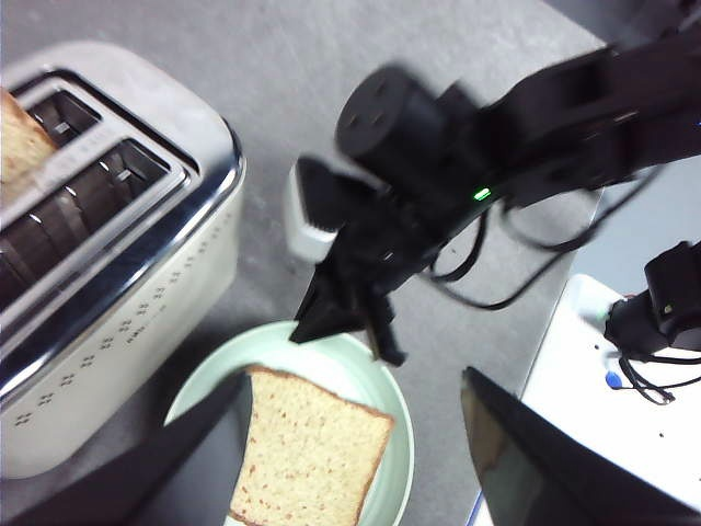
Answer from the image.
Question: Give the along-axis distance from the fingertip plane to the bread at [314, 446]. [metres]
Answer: 0.220 metres

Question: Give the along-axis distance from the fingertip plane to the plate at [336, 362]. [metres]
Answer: 0.286 metres

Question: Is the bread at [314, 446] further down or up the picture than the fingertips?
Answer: down

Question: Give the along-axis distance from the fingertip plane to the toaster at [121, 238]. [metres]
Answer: 0.159 metres

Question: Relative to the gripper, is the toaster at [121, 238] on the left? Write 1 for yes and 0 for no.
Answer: 1

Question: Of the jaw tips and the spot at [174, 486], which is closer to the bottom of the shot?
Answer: the spot at [174, 486]

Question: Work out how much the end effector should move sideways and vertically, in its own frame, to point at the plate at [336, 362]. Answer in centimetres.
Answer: left by 2.1 centimetres, then down by 17.1 centimetres

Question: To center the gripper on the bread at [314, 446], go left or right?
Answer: left

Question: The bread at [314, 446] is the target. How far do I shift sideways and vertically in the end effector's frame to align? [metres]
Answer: left by 0.036 metres, then down by 0.209 metres

